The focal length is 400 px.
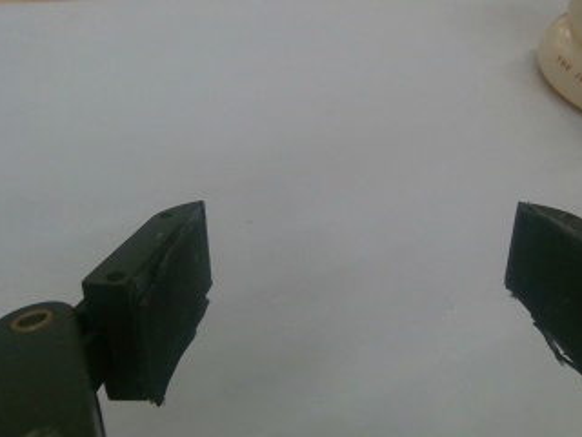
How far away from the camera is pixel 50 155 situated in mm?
183

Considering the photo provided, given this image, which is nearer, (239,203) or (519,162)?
(239,203)

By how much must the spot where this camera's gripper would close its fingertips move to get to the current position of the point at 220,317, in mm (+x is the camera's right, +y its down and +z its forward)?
(-44, 35, 39)

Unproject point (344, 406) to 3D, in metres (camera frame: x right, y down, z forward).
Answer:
(0.019, 0.065, 0.135)

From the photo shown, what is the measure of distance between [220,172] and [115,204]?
47mm

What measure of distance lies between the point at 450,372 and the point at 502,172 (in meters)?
0.119

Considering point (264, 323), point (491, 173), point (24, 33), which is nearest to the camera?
point (264, 323)

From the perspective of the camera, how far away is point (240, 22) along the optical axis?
0.854ft

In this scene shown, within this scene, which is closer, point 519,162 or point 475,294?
point 475,294

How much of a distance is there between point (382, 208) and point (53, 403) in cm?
15.6

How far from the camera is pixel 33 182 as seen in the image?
0.175 m

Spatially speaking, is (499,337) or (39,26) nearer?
(499,337)

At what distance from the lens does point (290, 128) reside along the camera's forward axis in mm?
209

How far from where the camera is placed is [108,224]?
167 mm

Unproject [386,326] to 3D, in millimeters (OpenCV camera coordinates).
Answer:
(38, 42, 153)

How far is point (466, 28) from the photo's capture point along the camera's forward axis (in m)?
0.294

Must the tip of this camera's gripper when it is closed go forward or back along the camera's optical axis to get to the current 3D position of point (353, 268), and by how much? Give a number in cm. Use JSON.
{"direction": "forward", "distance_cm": 5.6}

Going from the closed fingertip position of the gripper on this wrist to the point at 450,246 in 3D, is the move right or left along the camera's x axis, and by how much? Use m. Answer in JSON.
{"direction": "right", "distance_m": 0.056}

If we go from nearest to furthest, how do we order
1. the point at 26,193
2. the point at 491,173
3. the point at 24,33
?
the point at 26,193
the point at 491,173
the point at 24,33

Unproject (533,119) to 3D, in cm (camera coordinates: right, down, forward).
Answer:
(15.4, -6.3, 23.9)

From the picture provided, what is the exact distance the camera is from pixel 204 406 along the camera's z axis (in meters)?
0.132

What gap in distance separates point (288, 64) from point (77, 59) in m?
0.116

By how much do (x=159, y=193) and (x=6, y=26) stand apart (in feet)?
0.490

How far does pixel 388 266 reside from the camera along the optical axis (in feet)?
0.552

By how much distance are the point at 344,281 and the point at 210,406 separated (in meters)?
0.068

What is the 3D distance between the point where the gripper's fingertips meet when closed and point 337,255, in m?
0.060

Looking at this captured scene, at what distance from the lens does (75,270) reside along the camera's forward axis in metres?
0.154
